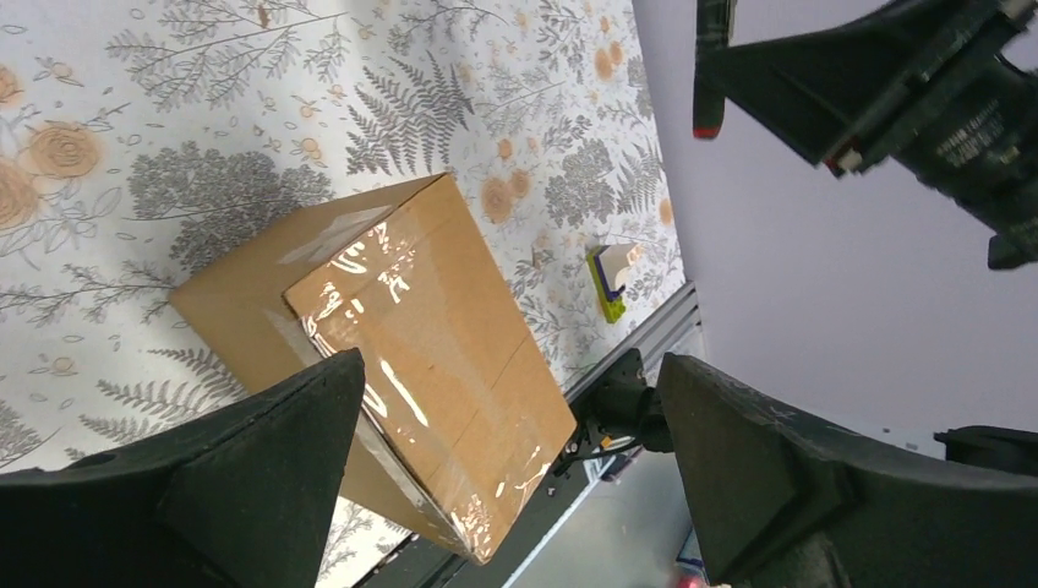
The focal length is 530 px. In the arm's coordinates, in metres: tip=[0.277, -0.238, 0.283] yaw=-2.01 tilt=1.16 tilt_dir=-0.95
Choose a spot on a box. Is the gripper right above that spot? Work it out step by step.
Box: at (369, 275)
Where the gripper would land: (263, 349)
Offset right in the image ≈ 0.023 m
Offset up in the image ≈ 0.035 m
Image right, in the arm's axes = (cos(yaw), sin(yaw)) = (cos(-2.01), sin(-2.01)) = (-0.425, -0.905)
Image up, in the arm's axes = (-sin(yaw), cos(yaw)) = (0.905, -0.425)
Move = offset right × image right + offset up × image up = 0.023 × (-0.425, -0.905) + 0.035 × (0.905, -0.425) = (0.022, -0.036) m
Target = tip + move = (0.277, -0.238) + (0.022, -0.036) = (0.299, -0.274) m
Length of the move = √(0.022² + (-0.036)²) = 0.042 m
Lined up (within 0.02 m)? 0.042 ≥ 0.02, so no
